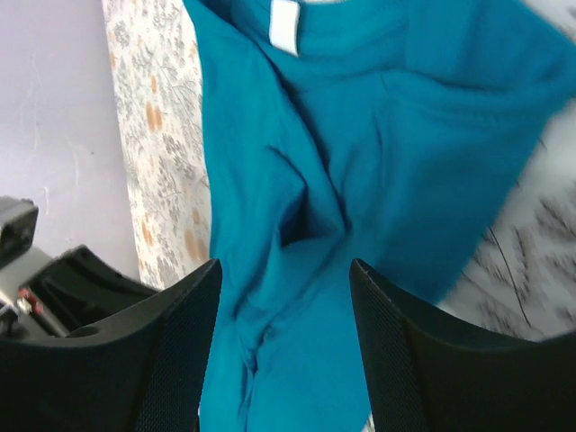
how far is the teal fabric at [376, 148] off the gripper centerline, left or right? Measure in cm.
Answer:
right 3.8cm
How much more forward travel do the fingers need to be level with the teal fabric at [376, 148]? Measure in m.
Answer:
0.036m
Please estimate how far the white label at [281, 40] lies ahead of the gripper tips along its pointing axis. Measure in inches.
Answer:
4.3in
